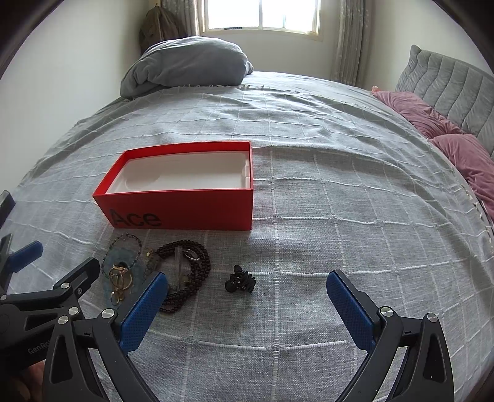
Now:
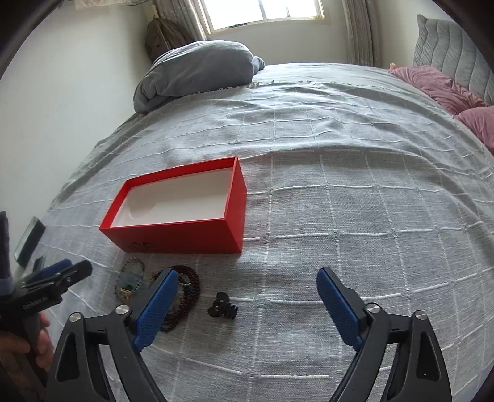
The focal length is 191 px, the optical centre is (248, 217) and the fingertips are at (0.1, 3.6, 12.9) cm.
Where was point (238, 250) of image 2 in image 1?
[249, 227]
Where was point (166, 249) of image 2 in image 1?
[169, 223]
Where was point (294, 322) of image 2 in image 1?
[308, 293]
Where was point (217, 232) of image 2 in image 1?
[238, 203]
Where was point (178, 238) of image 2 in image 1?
[191, 209]
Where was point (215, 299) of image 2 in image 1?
[233, 272]
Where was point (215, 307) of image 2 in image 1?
[236, 279]
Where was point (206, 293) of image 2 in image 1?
[217, 268]
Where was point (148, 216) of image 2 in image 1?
[150, 187]
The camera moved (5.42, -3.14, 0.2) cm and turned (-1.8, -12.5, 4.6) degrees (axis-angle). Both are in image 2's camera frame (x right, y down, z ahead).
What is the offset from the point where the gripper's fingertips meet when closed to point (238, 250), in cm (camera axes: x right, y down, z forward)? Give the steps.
Match in image 1: (249, 227)
Lens distortion: small
With the camera's turn undone = (249, 227) rotated by (1.8, 12.5, -4.6) degrees = (292, 219)
Parallax in x = 292 - 238 = 54 px
Pixels from centre = 292 - 248 = 44 px
Depth = (focal length × move right - pixels from centre × move ahead) / parallax = (191 × 5.42 - 44 × 0.2) / 54 = (1035.22 - 8.8) / 54 = 1026.42 / 54 = 19.0 cm
Right of the camera = (x - centre x) × depth / focal length = (238 - 248) × 19.0 / 191 = -1.0 cm
Down from the camera = (y - centre y) × depth / focal length = (250 - 217) × 19.0 / 191 = 3.3 cm
Offset = (right, down, depth) - fingertips = (-1.0, 3.3, 19.0) - (0.1, 3.6, 12.9) = (-1.1, -0.3, 6.1) cm
Between the fingers? no
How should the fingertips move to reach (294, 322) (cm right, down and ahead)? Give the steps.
Match in image 1: (308, 293)
Lens distortion: large, but it has little effect on this depth
With the camera's turn undone = (308, 293) rotated by (1.8, 12.5, -4.6) degrees = (363, 286)
Parallax in x = 363 - 294 = 69 px
Pixels from centre = 363 - 248 = 115 px
Depth = (focal length × move right - pixels from centre × move ahead) / parallax = (191 × 5.42 - 115 × 0.2) / 69 = (1035.22 - 23) / 69 = 1012.22 / 69 = 14.7 cm
Right of the camera ≈ 4.1 cm
Down from the camera ≈ 9.2 cm
Offset = (right, down, depth) - fingertips = (4.1, 9.2, 14.7) - (0.1, 3.6, 12.9) = (4.0, 5.6, 1.8) cm
Between the fingers? no
